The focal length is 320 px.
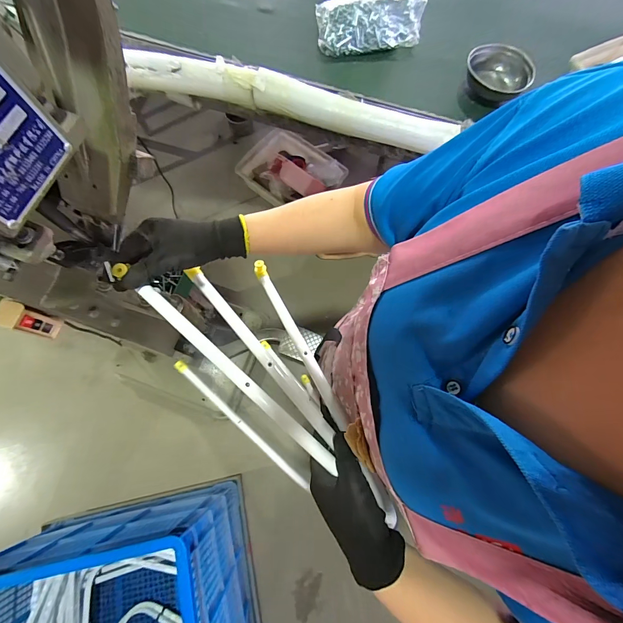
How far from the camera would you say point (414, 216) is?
309 millimetres

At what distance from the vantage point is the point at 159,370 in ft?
4.330

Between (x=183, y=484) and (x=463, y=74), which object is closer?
(x=463, y=74)

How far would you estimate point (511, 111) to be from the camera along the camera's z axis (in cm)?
23.2

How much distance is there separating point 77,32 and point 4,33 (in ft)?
0.194

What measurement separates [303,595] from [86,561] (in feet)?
2.871

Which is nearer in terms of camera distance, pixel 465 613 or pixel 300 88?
pixel 465 613

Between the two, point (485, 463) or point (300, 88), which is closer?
point (485, 463)

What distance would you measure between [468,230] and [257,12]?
105.3 cm

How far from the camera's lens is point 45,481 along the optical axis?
53.00 inches

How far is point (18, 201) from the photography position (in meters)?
0.202

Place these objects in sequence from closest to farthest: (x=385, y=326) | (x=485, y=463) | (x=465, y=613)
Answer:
(x=485, y=463), (x=385, y=326), (x=465, y=613)

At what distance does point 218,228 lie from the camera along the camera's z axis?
1.282 feet

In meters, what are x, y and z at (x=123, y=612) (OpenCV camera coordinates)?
(-0.639, 1.020, 1.087)

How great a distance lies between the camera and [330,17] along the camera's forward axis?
0.808 meters

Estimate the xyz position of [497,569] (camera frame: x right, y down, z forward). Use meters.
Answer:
(0.109, 0.152, 0.189)

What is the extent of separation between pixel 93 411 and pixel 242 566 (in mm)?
876

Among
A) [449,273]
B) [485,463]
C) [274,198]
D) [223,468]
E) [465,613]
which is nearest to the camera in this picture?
[485,463]

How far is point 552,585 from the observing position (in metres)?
0.169

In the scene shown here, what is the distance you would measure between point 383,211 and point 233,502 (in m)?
1.152

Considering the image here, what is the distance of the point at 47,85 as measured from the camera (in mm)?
226

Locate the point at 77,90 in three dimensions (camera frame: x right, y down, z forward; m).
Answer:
(-0.174, -0.165, 0.239)

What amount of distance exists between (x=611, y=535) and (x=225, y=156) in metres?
2.125
